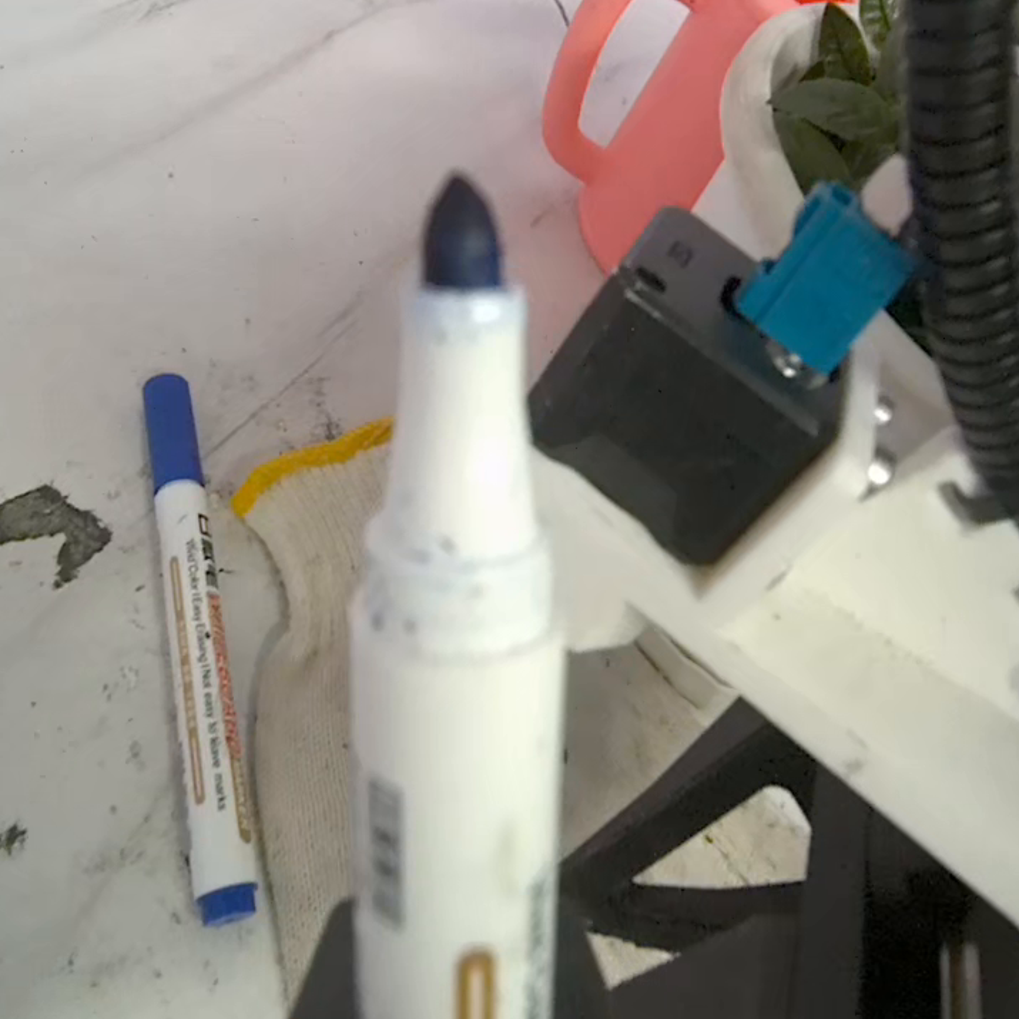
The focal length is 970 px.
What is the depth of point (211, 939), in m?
0.218
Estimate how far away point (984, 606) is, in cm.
11.9
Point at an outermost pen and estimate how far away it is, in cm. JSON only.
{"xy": [204, 697], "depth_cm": 23.4}
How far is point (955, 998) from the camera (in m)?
0.113
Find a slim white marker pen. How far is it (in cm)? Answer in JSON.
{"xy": [451, 609], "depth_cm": 5.4}
